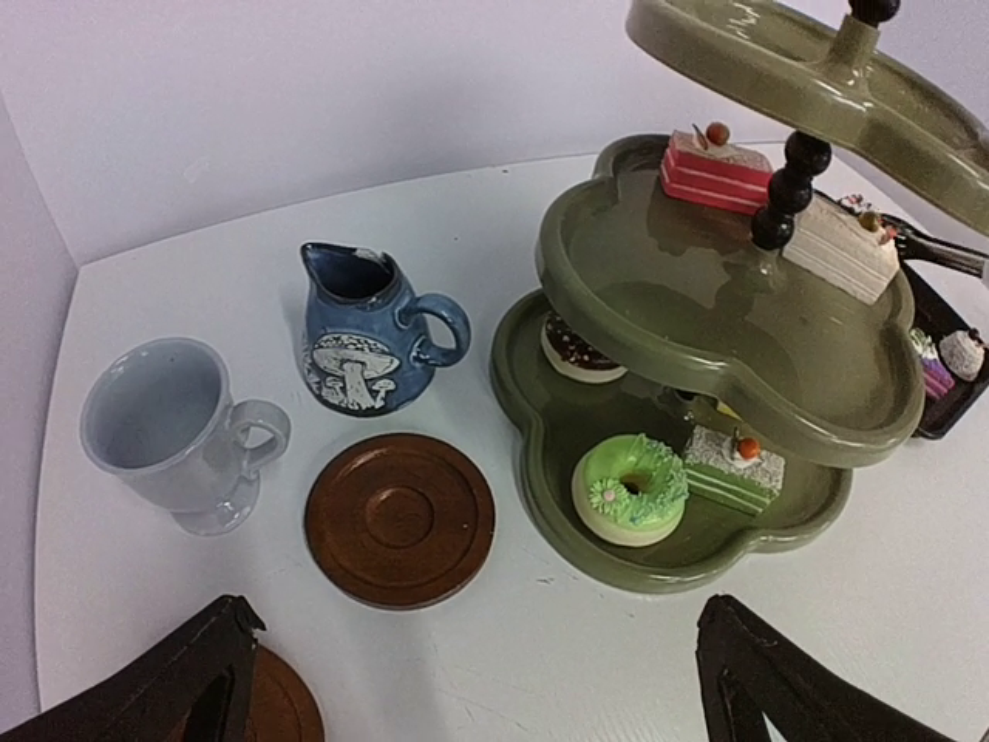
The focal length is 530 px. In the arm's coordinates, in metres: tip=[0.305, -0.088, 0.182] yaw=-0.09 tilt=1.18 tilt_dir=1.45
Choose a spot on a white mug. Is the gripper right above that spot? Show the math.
White mug: pixel (163, 425)
Spot straight below the gripper: (459, 706)
Gap right in the picture ≈ -0.176 m
Gap up in the picture ≈ 0.129 m
Picture right, in the arm's axes = (cos(yaw), sin(yaw)) = (cos(-0.09), sin(-0.09)) = (0.996, -0.090)
Picture up, in the arm's axes = (-sin(yaw), cos(yaw)) = (0.090, 0.996)
Move = gap right * picture right + gap up * picture up = -0.176 * (0.996, -0.090) + 0.129 * (0.090, 0.996) = (-0.164, 0.144) m
Target = tip + move = (0.305, -0.088) + (-0.164, 0.144) = (0.141, 0.056) m
Distance to move = sqrt((-0.164)^2 + 0.144^2) = 0.218 m
Lined up (within 0.02 m)? 0.218 >= 0.02, so no
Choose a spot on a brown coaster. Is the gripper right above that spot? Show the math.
Brown coaster: pixel (399, 510)
Spot straight below the gripper: (459, 706)
Gap right in the picture ≈ -0.036 m
Gap up in the picture ≈ 0.110 m
Picture right, in the arm's axes = (cos(yaw), sin(yaw)) = (cos(-0.09), sin(-0.09)) = (0.996, -0.090)
Picture up, in the arm's axes = (-sin(yaw), cos(yaw)) = (0.090, 0.996)
Move = gap right * picture right + gap up * picture up = -0.036 * (0.996, -0.090) + 0.110 * (0.090, 0.996) = (-0.026, 0.113) m
Target = tip + move = (0.305, -0.088) + (-0.026, 0.113) = (0.279, 0.025) m
Distance to move = sqrt((-0.026)^2 + 0.113^2) = 0.116 m
Lined up (within 0.02 m)? 0.116 >= 0.02, so no
